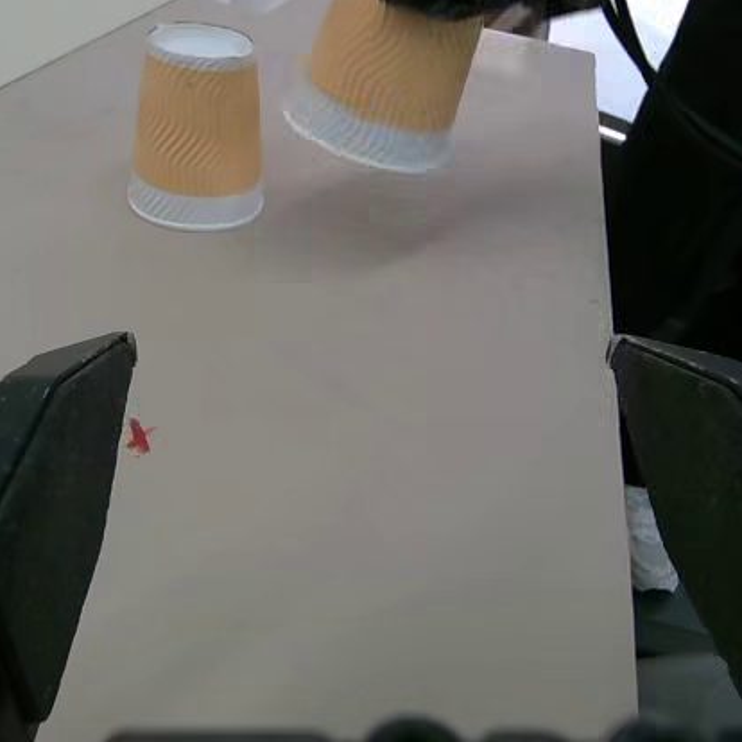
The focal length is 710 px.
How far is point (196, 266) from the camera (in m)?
0.335
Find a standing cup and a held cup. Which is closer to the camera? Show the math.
Standing cup: pixel (198, 124), depth ≈ 33.5 cm
Held cup: pixel (393, 61), depth ≈ 30.4 cm
Compare the depths: 30.4 < 33.5
Answer: held cup
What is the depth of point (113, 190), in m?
0.379
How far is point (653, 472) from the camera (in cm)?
9.0
